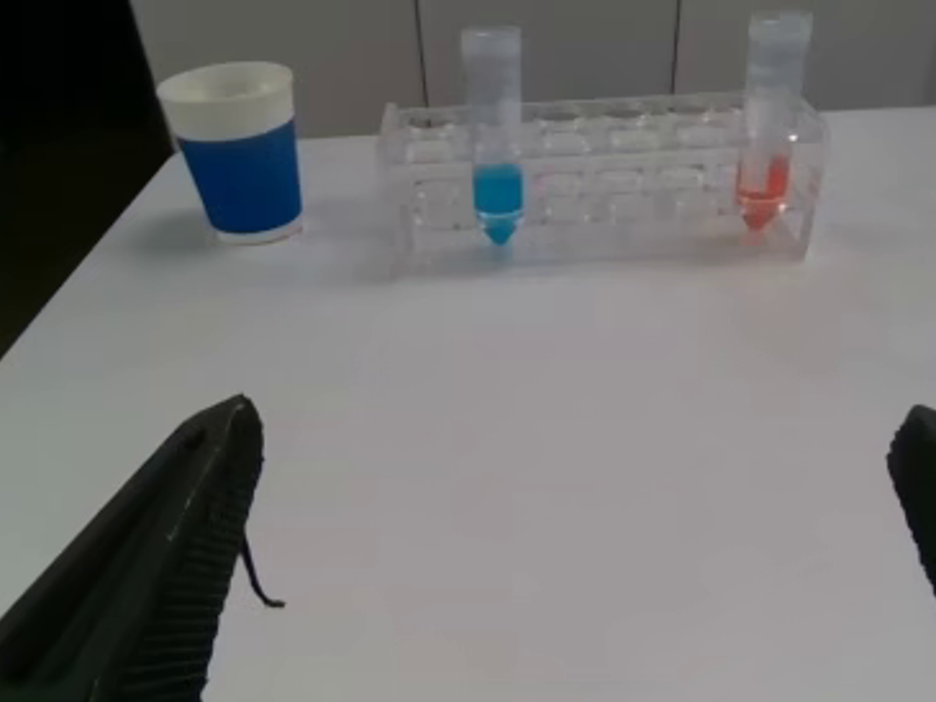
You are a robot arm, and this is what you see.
[request] With a barrier placed midway between the blue test tube at 493,47 and the white-and-blue paper cup at 232,111, which side of it in the image, left or right, would the arm reach to grab the blue test tube at 493,47?
[reply] right
[request] Stitching this image onto the left end of a panorama, would the white-and-blue paper cup at 232,111 sit nearer the stitch line than the far edge?
[reply] no
